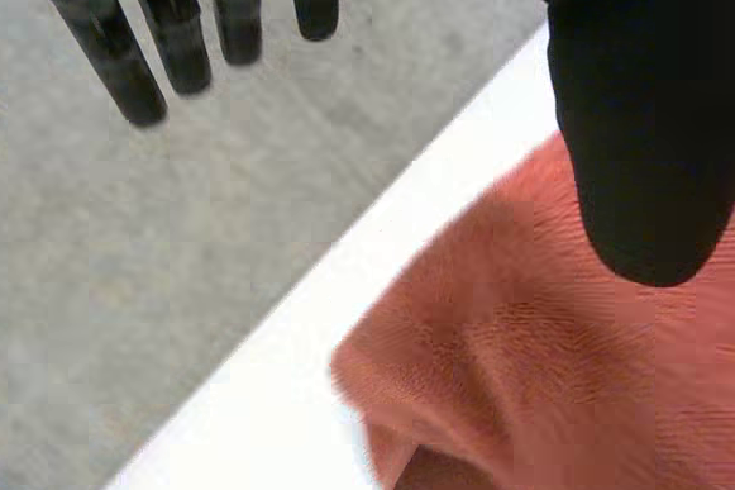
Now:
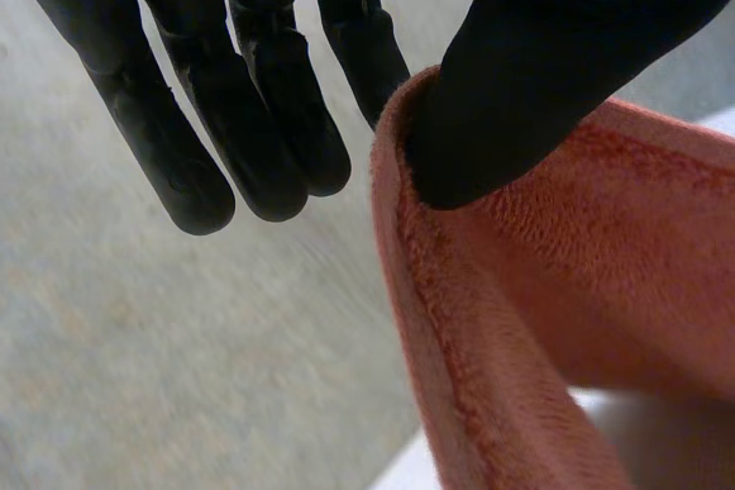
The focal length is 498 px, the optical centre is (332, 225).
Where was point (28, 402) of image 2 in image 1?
out of view
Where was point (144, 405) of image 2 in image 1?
[3, 197]
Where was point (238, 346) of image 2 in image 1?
[122, 126]
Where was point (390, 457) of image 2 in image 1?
[313, 257]
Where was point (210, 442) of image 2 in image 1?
[95, 240]
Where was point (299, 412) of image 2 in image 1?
[204, 206]
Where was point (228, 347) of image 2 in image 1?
[109, 127]
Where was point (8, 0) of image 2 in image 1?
out of view
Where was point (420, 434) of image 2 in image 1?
[347, 233]
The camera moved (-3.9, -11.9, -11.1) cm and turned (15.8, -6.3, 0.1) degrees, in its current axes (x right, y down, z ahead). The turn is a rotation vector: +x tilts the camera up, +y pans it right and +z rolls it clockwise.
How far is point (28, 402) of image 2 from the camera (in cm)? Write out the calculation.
Match in image 1: out of view, so can't triangulate
Depth by eye: about 61.5 cm
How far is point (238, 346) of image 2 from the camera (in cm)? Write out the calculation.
Match in image 1: (122, 126)
Lens distortion: small
With the camera's turn undone = (122, 126) rotated by (-15.8, 6.3, -0.1) degrees = (187, 266)
Disparity in y = 266 - 346 = -80 px
Pixels from centre = 266 - 225 = 41 px
Depth = (focal length * move down - pixels from centre * move ahead) / disparity = (498 * (-11.9) - 41 * (-11.1)) / (-80) = (-5926.2 - (-455.1)) / (-80) = -5471.1 / (-80) = 68.4 cm
